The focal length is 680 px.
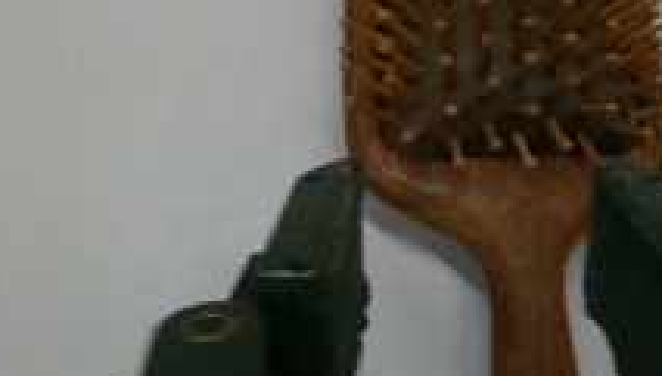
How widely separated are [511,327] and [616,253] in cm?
6.2

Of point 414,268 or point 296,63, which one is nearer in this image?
point 414,268

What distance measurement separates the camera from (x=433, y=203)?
0.16 metres

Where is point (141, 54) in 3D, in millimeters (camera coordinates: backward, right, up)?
(-196, -52, 38)

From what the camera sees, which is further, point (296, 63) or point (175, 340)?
point (296, 63)

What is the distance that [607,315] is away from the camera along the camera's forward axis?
88mm

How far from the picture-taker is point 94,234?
0.17 m

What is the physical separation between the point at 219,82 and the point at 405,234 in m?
0.07

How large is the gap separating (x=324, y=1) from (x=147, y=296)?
0.316ft

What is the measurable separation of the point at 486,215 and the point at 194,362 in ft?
0.33

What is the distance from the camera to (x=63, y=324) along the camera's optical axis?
0.545 ft

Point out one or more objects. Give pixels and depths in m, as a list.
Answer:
- hairbrush (505, 1): 0.166 m

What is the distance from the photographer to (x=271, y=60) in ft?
0.63

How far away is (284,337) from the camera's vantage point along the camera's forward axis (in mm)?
74

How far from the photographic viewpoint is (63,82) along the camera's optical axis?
0.638 feet

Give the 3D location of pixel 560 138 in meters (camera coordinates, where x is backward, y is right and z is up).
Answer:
(-0.152, 0.054, 0.012)

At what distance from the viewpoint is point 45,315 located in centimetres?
16.7

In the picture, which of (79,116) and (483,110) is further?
(79,116)
